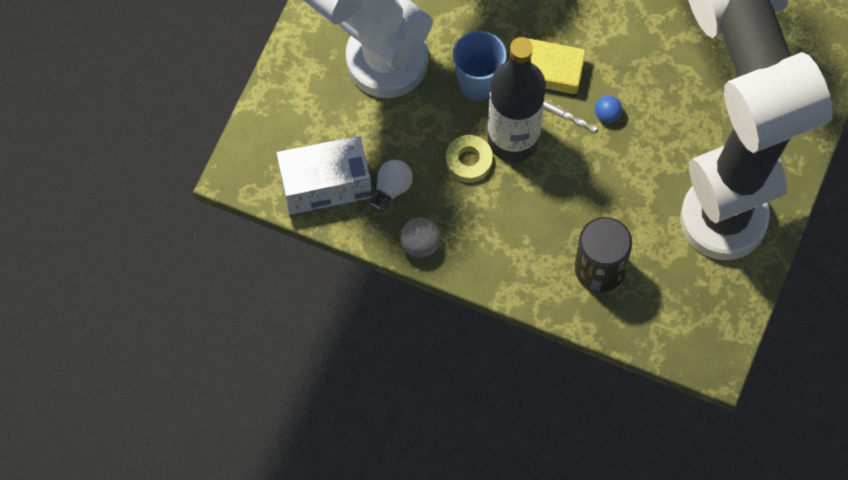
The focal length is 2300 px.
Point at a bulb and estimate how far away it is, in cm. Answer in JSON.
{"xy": [390, 184], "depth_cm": 327.9}
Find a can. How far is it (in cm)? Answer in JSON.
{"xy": [603, 254], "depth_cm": 316.8}
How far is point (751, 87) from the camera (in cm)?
282.6
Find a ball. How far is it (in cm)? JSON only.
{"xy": [608, 109], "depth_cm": 332.7}
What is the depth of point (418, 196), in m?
3.32
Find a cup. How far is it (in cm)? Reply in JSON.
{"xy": [477, 62], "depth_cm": 337.5}
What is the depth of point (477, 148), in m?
3.33
